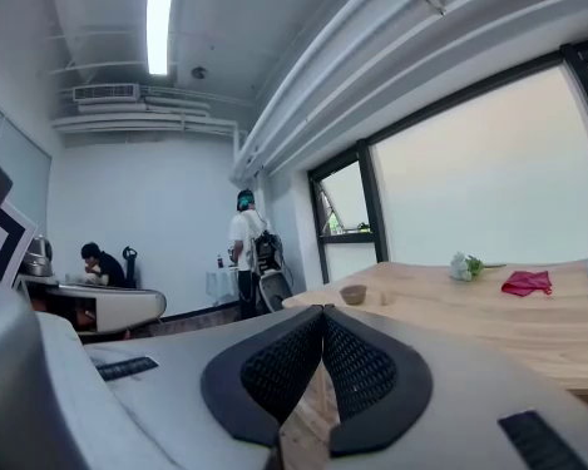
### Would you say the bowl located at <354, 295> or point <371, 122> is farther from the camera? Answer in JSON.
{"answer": "point <371, 122>"}

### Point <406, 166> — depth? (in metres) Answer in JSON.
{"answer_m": 1.234}

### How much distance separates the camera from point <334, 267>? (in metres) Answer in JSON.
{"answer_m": 2.218}

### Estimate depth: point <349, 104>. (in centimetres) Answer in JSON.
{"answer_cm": 118.4}

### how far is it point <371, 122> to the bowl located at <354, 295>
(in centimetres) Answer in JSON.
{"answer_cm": 120.2}

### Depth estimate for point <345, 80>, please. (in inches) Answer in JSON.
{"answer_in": 37.5}

